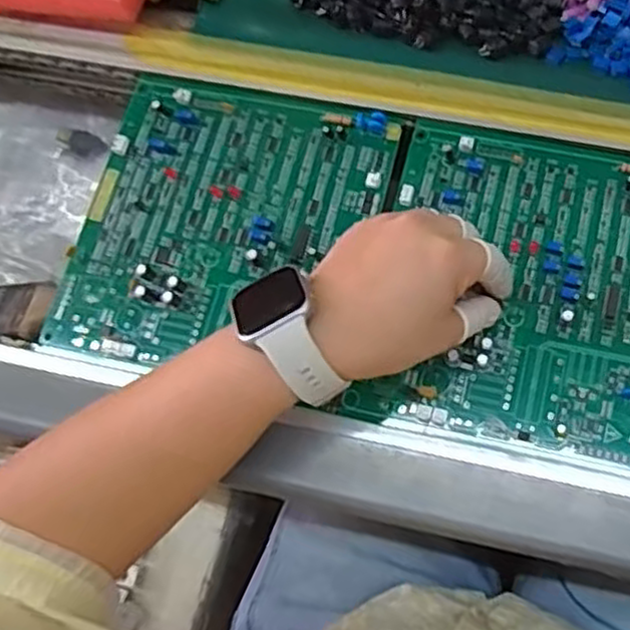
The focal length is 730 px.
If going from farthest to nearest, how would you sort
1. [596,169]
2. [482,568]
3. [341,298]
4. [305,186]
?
1. [482,568]
2. [305,186]
3. [596,169]
4. [341,298]

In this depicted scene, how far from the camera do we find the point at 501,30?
43.3cm

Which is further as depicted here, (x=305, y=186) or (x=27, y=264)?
(x=27, y=264)

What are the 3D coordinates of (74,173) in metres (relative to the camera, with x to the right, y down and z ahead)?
(-0.172, -0.108, 0.588)

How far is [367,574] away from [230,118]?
1.077 feet

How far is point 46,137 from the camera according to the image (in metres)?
0.59

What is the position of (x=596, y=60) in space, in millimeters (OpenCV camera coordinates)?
(173, -157, 418)

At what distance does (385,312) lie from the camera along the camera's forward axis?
0.34m

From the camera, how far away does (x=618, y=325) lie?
390 millimetres

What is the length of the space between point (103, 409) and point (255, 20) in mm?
268

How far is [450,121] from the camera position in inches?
17.24

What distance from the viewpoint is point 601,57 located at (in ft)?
1.37

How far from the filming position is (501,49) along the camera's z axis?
1.415 feet

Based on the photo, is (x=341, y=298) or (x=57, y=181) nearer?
(x=341, y=298)

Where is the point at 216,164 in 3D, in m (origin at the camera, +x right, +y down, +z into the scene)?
(-0.058, -0.096, 0.475)

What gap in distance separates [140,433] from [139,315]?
12.7 centimetres

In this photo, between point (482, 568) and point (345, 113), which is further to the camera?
point (482, 568)

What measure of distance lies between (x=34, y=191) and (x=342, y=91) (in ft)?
0.85

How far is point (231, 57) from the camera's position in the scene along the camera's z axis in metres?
0.48

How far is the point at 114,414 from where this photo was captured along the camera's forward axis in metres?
0.36

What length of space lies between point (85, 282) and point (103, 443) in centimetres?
15.0

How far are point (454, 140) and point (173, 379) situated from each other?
22.0 centimetres

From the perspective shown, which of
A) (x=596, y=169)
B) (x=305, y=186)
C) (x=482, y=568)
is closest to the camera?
(x=596, y=169)
